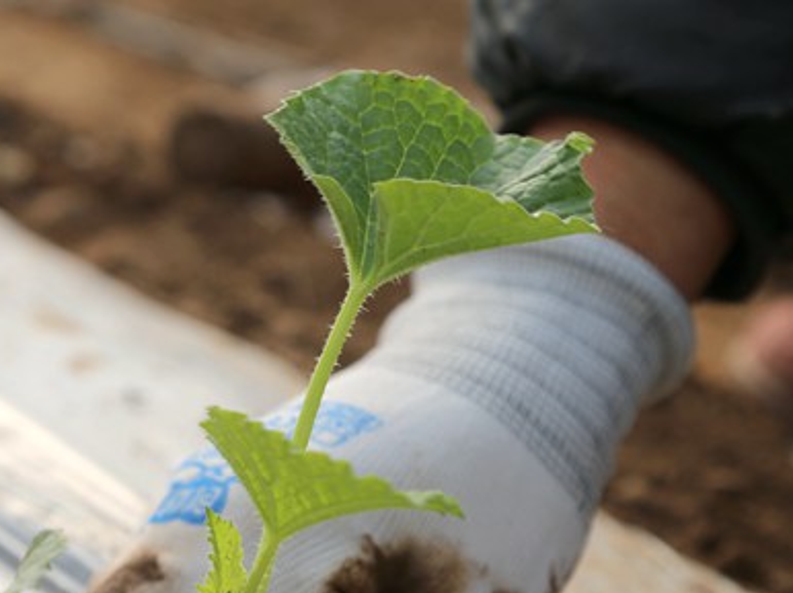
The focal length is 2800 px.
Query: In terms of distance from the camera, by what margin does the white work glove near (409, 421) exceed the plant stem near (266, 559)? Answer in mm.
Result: 114
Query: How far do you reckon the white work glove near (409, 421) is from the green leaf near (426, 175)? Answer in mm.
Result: 113
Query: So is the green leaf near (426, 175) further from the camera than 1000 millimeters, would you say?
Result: no
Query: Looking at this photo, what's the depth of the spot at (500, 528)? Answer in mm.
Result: 663
